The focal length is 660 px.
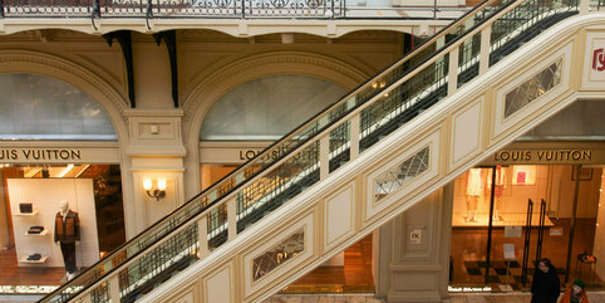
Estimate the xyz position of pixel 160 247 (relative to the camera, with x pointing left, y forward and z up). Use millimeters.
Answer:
(1580, 7445, -1058)

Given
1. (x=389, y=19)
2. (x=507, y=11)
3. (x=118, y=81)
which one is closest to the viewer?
(x=507, y=11)

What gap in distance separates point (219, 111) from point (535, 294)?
5.32 metres

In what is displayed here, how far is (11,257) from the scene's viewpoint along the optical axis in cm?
1122

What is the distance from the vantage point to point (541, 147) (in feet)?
33.0

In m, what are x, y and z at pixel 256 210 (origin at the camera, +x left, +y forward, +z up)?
(0.50, 7.26, -0.64)

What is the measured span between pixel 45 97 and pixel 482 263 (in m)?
7.41

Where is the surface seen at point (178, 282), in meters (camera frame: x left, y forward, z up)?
(1.31, 7.12, -1.38)

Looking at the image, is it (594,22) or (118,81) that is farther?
(118,81)

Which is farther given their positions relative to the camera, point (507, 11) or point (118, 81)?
point (118, 81)

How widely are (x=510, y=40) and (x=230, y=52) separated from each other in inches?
165

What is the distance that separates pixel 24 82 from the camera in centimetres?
996

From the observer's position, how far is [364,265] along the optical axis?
11.1m

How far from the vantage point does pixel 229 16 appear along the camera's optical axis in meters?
8.05

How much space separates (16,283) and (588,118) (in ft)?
31.3

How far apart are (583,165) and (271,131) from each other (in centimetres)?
493

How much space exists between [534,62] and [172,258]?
4.46 meters

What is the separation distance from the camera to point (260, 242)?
703 centimetres

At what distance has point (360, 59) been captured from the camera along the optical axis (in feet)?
31.1

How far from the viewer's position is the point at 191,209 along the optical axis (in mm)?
8966

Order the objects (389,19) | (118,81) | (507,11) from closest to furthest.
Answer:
(507,11), (389,19), (118,81)

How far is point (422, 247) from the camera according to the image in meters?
10.3

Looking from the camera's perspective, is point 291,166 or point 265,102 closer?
point 291,166
